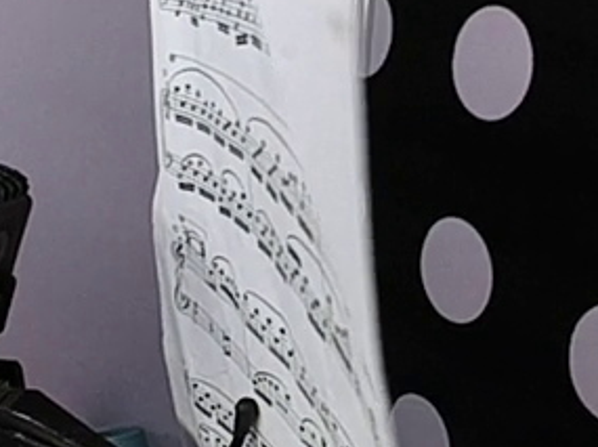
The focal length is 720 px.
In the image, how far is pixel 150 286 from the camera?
2.585 feet

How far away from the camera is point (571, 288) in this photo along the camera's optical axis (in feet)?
0.380

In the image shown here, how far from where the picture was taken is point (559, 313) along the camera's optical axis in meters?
0.119

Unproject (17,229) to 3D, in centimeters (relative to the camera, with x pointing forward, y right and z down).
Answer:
(20.2, -8.3, 0.3)

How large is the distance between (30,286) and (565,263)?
0.667 metres

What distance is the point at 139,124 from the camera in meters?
0.730

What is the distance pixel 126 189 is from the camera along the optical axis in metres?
0.742

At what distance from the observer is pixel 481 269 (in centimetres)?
13.5

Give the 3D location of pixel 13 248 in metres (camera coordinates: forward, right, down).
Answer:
(0.204, -0.086, 0.008)

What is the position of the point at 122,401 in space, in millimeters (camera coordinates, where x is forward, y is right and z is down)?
(802, -207, 207)

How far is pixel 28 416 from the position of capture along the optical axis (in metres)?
0.215

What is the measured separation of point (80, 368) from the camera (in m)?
0.757

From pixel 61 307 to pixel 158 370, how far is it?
0.154 m

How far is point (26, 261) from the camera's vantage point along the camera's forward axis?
0.688 metres
